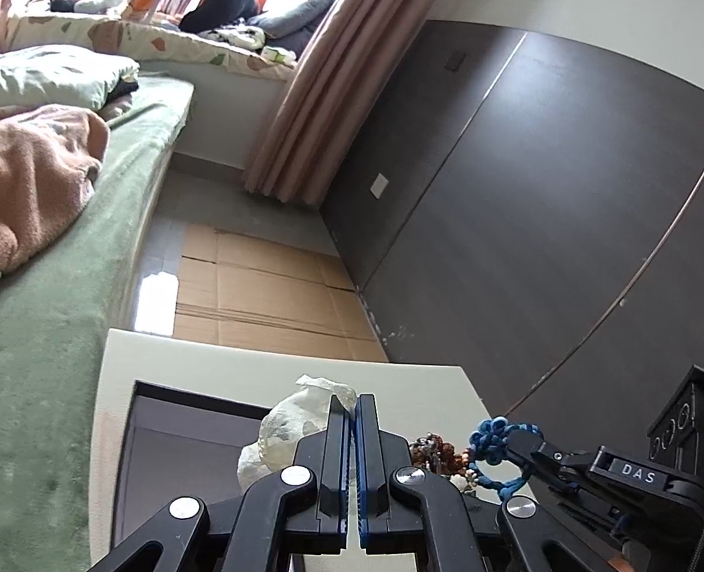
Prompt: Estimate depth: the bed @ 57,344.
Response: About 219 millimeters

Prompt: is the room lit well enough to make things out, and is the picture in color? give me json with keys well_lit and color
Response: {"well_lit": true, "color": true}

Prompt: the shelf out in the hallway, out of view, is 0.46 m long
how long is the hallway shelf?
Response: 0.46 m

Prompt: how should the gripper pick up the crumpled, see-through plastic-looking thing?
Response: pinch a loose fold of it gently and lift slowly so it doesn't tear or slip.

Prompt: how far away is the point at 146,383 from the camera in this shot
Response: About 186 millimeters

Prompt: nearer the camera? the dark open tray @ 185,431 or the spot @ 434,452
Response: The dark open tray

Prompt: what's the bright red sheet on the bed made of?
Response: the sheet on the bed is green, not red, and i can't tell for sure what it's made of.

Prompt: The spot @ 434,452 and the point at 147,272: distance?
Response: About 972 millimeters

